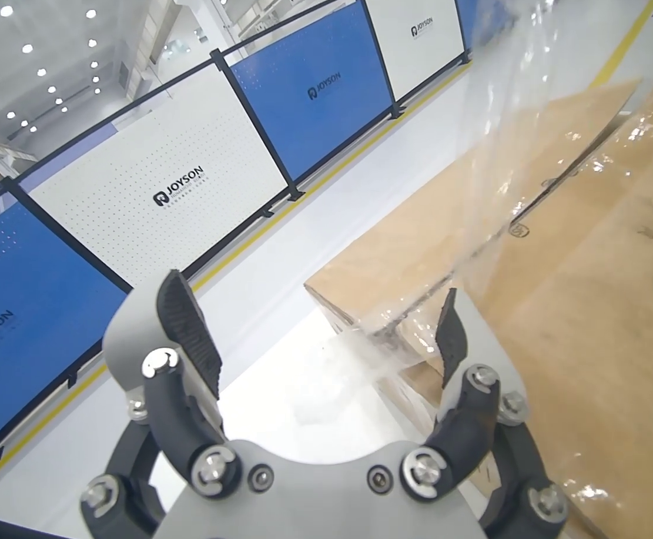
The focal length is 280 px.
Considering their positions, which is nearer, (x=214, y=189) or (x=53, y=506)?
(x=53, y=506)

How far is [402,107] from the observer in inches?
111.87

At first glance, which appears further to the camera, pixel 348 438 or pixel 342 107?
pixel 342 107

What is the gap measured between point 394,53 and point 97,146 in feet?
8.356

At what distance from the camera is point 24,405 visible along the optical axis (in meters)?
1.630

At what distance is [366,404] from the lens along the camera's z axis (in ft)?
1.016

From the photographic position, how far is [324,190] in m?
2.288

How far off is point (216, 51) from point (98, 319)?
1.951 m

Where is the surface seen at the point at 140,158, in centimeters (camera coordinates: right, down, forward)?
(-117.1, -70.0, 172.0)

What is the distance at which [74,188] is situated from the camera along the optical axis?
1565mm

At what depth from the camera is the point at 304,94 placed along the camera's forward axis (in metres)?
2.244

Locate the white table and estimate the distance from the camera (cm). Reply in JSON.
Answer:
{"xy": [314, 382], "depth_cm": 35.4}

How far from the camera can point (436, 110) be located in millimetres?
2479

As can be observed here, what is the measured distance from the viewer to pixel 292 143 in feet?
7.537

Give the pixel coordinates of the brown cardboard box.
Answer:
[572,324]

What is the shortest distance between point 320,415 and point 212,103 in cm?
216.1

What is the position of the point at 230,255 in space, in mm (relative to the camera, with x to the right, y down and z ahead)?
(-745, -106, 2166)

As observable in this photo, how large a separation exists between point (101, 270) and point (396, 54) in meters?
3.027

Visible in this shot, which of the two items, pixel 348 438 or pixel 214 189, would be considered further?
pixel 214 189
